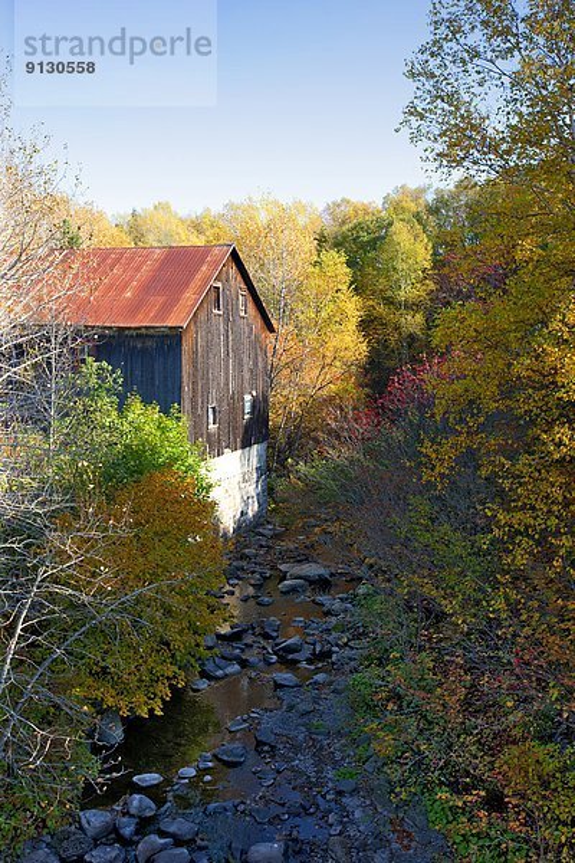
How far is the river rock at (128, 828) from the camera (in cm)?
962.5
